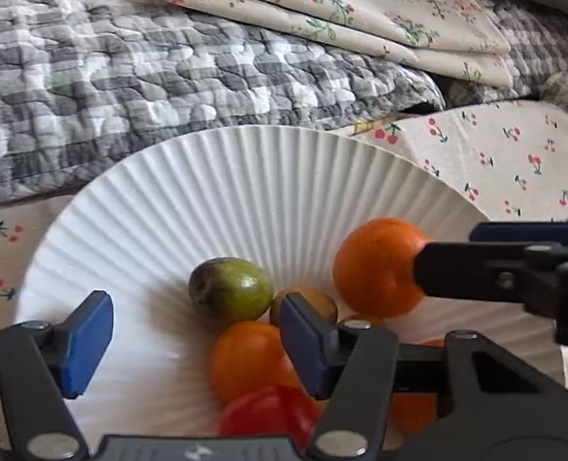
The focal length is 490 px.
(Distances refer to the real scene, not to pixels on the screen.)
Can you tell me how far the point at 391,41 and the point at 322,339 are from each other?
302 millimetres

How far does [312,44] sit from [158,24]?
0.108 meters

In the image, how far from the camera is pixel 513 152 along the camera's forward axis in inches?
13.23

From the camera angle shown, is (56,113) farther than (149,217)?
Yes

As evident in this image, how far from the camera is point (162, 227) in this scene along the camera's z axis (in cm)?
20.1

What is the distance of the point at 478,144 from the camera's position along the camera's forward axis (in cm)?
33.0

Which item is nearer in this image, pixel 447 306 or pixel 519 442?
pixel 519 442

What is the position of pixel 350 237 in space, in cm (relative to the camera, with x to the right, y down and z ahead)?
(2.7, 0.3, 20.0)

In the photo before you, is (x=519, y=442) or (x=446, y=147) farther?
(x=446, y=147)

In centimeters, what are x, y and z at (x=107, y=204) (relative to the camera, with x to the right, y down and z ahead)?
(-7.1, -1.0, 19.0)

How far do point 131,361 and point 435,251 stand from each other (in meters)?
0.112

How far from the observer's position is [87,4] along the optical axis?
272 mm

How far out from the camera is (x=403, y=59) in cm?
34.3

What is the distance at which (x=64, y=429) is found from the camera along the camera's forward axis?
65 mm

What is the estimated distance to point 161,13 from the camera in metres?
0.288

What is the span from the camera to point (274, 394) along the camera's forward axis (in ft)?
0.466

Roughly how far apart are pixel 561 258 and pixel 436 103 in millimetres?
237
